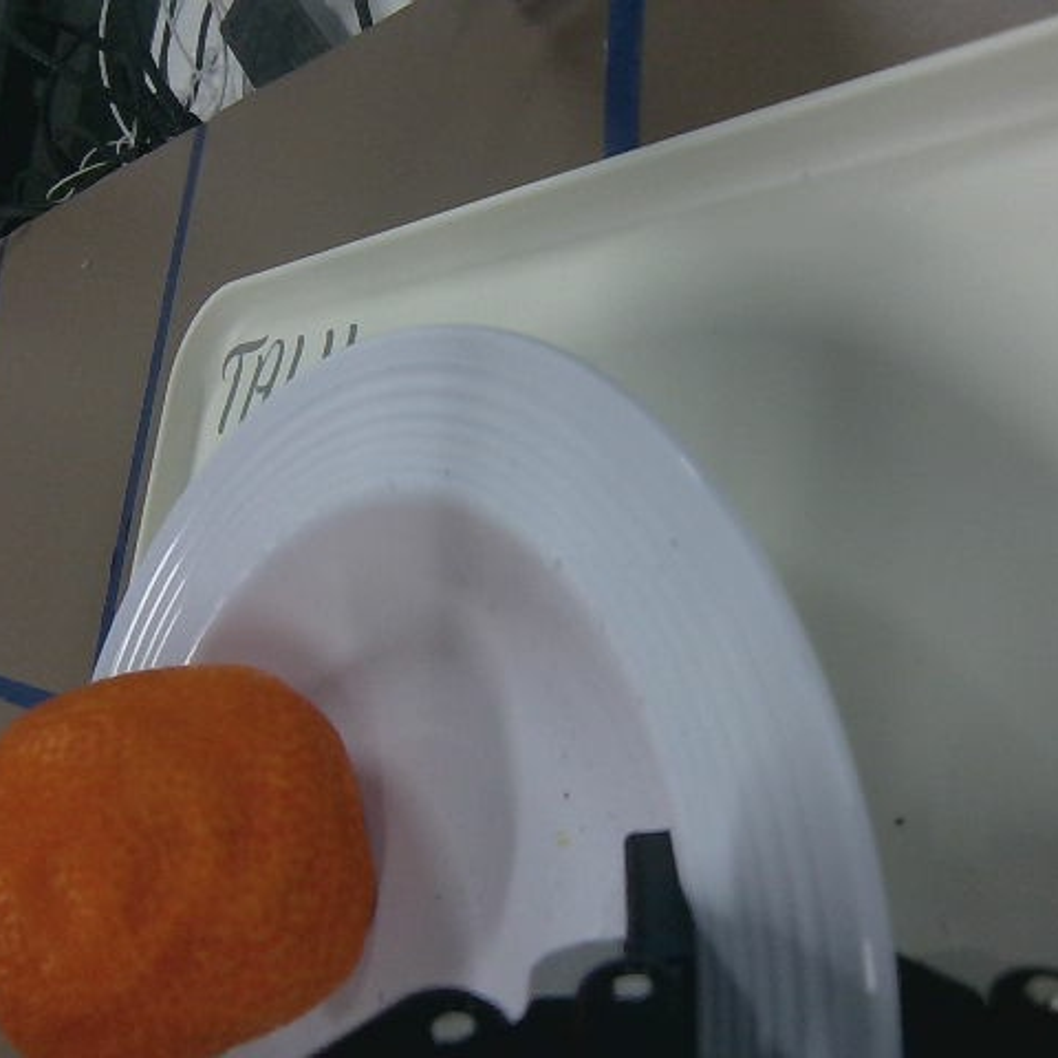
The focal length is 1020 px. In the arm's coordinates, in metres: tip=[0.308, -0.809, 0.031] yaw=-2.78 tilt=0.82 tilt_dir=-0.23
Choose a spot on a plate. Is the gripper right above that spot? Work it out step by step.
Plate: at (450, 534)
Spot straight below the gripper: (769, 901)
Error right in the image: about -0.022 m
Error up in the image: about 0.058 m
Image right, in the arm's axes = (cos(yaw), sin(yaw)) = (cos(-2.78), sin(-2.78)) = (-0.935, -0.354)
Image up, in the arm's axes = (-sin(yaw), cos(yaw)) = (0.354, -0.935)
Move = error right * image right + error up * image up = -0.022 * (-0.935, -0.354) + 0.058 * (0.354, -0.935) = (0.041, -0.046) m
New position = tip + move = (0.308, -0.809) + (0.041, -0.046) = (0.349, -0.855) m
Distance to move = sqrt(0.041^2 + (-0.046)^2) = 0.062 m
Lined up (within 0.02 m)? 0.062 >= 0.02, so no
